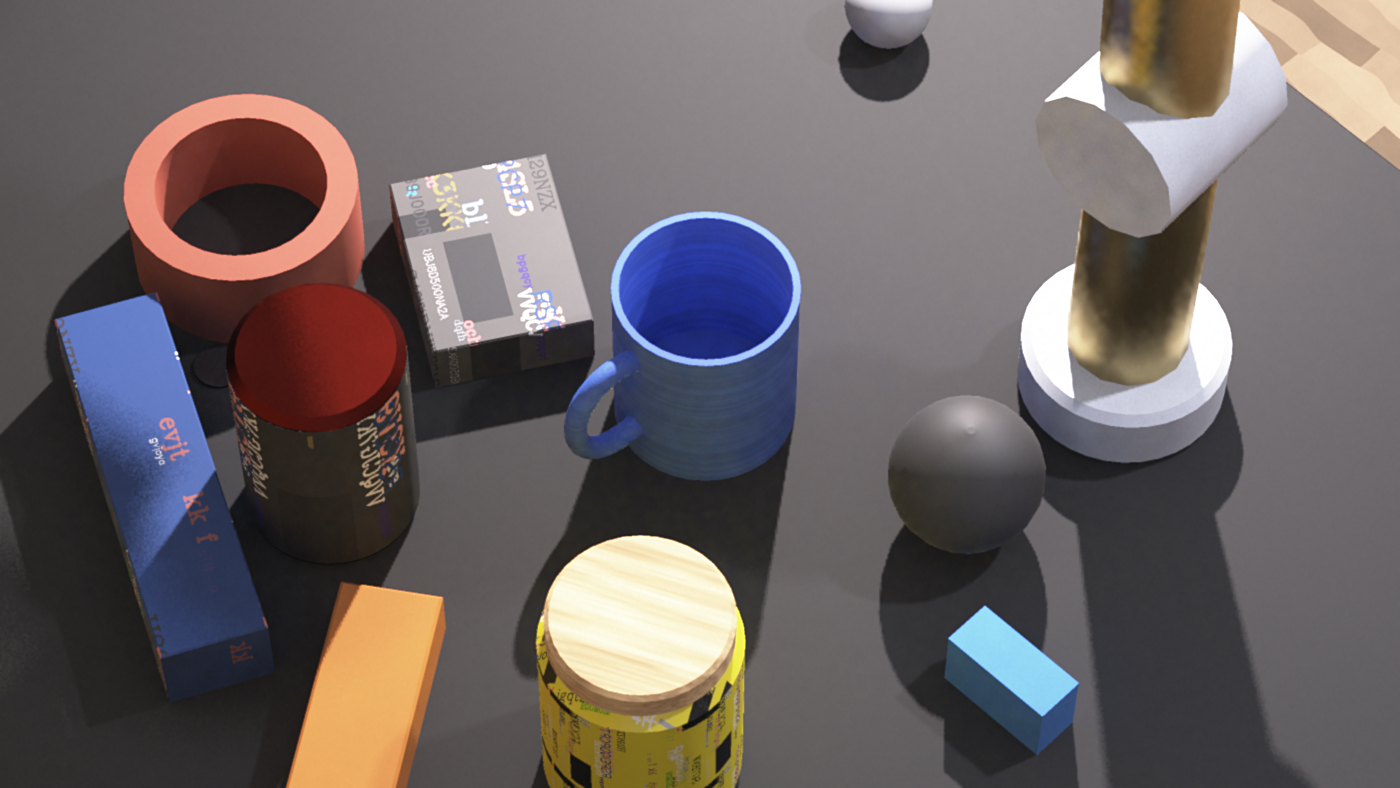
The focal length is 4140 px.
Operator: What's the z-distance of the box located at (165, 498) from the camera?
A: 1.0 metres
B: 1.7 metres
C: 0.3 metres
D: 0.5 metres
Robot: B
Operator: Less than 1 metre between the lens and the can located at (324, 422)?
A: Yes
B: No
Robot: B
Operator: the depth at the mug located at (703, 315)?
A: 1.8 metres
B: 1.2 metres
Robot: A
